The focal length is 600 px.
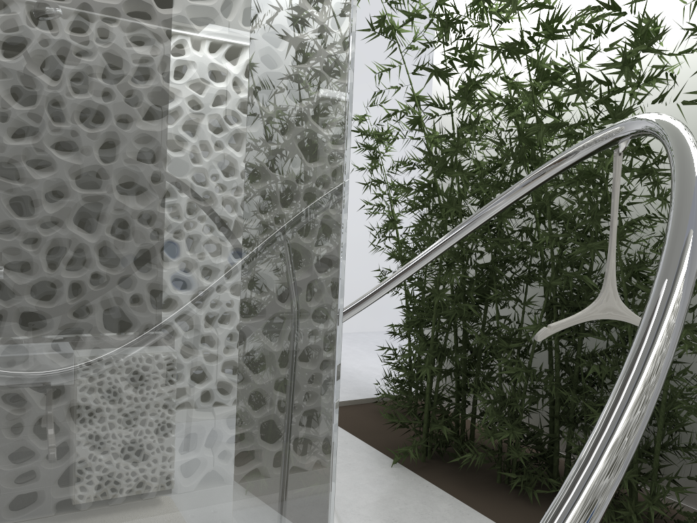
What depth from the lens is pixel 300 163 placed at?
5.21 feet

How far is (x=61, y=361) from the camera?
1.33 meters

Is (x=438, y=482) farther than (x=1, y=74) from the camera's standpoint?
Yes

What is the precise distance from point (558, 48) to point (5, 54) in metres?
4.37

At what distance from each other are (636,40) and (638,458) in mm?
2326

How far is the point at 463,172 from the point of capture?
385 centimetres

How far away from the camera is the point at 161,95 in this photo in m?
1.40

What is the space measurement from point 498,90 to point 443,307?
81.3 inches

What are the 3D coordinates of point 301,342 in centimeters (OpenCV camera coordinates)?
(-13, 22, 162)

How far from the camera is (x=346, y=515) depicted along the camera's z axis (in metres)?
3.44

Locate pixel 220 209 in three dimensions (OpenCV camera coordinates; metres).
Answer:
(-0.31, -0.13, 1.49)

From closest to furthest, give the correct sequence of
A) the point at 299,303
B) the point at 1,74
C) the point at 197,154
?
the point at 1,74, the point at 197,154, the point at 299,303

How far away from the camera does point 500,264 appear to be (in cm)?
428

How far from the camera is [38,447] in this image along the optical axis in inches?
51.8

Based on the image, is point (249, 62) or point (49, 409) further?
point (249, 62)

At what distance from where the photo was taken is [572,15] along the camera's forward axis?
460cm

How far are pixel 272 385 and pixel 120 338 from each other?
0.41 metres

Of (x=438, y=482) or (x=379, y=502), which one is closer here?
(x=379, y=502)

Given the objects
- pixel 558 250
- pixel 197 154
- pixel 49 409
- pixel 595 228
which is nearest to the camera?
pixel 49 409

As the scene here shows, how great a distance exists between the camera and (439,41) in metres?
3.54

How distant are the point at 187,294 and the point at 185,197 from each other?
23 centimetres

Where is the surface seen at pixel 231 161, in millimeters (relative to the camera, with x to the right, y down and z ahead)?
(-290, -247, 1493)

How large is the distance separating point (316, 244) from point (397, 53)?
29.6 ft
